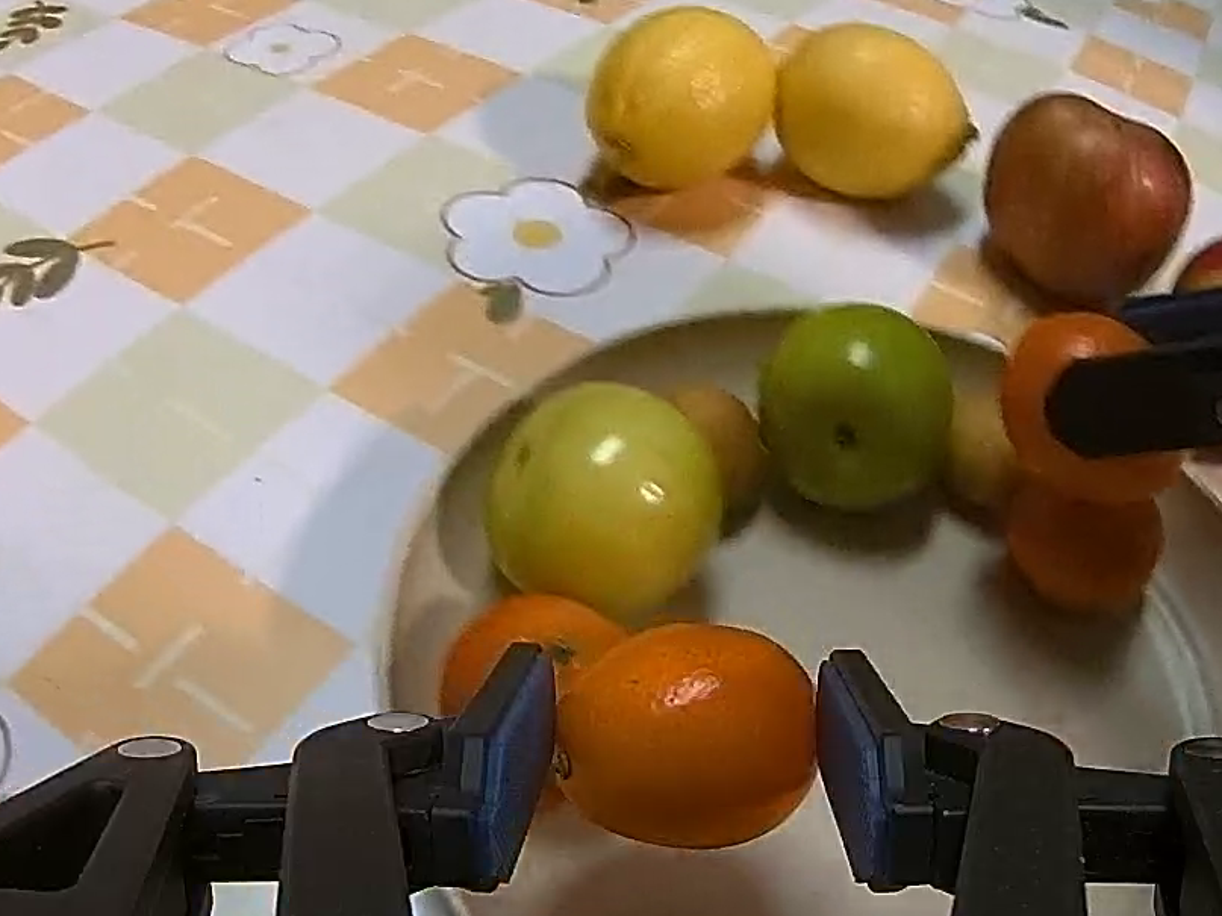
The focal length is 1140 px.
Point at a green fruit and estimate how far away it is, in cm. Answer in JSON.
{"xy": [856, 389], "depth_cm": 24.3}
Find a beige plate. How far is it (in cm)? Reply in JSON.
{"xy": [915, 588], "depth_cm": 25.5}
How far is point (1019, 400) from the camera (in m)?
0.220
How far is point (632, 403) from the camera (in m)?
0.222
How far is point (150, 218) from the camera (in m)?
0.318
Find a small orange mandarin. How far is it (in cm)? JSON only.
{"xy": [688, 739], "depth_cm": 14.3}
